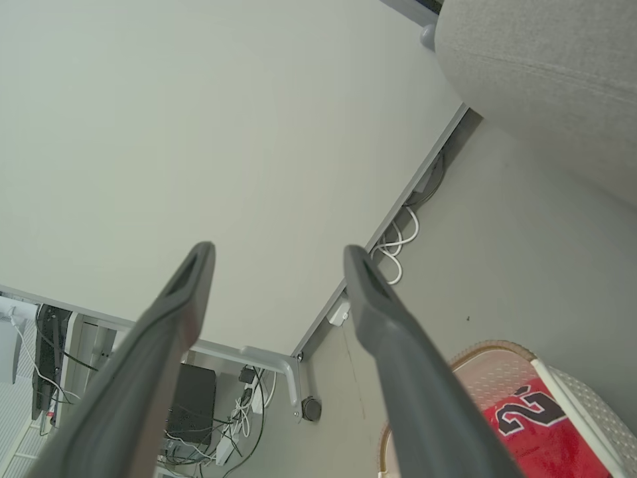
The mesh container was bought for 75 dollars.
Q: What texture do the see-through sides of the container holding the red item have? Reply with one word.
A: Mesh
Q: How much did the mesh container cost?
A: 75 dollars
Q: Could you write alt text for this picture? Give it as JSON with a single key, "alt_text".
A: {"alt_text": "Tilted view past two grey gripper fingers of a large white board on a wheeled frame, a mesh container with a red item, and cables on a grey floor."}
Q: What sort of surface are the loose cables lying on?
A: A plain grey floor
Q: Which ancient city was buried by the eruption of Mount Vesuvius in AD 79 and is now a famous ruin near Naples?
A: The city was Pompeii.
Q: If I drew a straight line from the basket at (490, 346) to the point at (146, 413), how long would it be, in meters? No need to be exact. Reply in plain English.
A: Somewhere around 0.43 meters.
